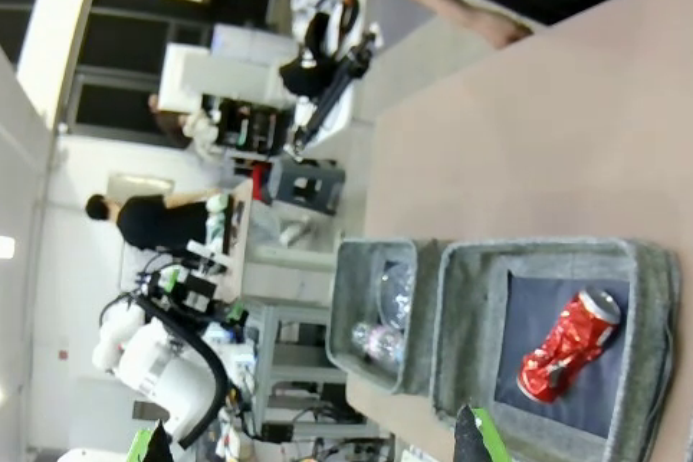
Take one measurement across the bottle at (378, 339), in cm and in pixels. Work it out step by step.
Physical span ~ 6.0 cm
Edges: (372, 359), (384, 325)
Span in pixels = sqrt((384 - 372)**2 + (359 - 325)**2) = 36 px
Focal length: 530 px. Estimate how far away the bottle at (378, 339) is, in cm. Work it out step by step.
Depth = focal length * physical span / span in pixels = 530 * 6.0 / 36 = 88.3 cm
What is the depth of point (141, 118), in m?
5.423
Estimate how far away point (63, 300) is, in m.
5.310
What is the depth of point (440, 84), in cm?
81.6
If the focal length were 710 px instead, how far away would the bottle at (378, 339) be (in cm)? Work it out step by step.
Depth = focal length * physical span / span in pixels = 710 * 6.0 / 36 = 118.3 cm
